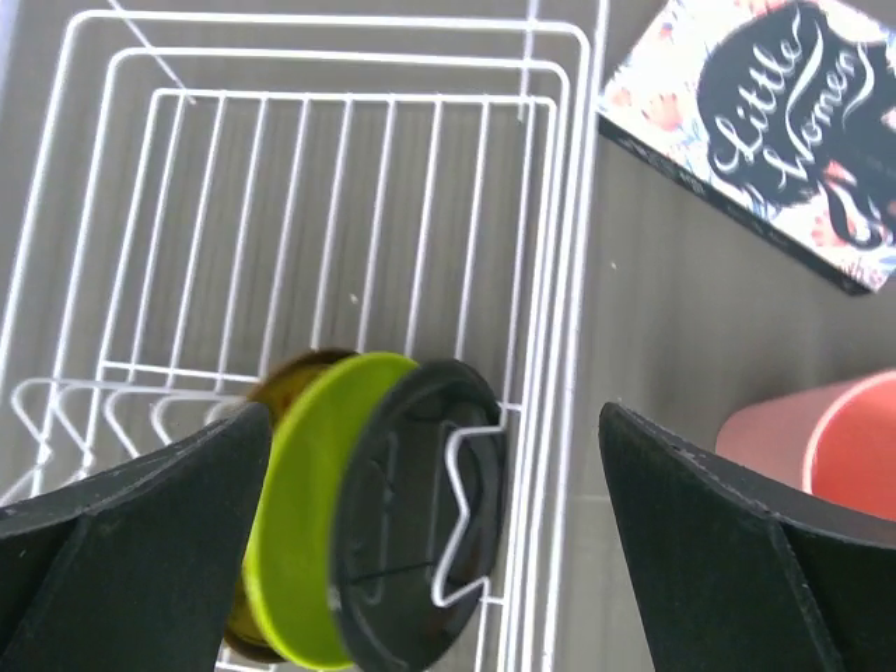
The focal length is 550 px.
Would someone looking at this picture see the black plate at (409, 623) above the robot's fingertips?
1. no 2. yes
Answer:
1
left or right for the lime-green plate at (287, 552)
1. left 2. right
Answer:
1
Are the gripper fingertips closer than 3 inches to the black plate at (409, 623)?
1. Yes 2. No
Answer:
2
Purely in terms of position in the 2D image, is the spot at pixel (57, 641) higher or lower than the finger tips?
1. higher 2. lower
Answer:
2
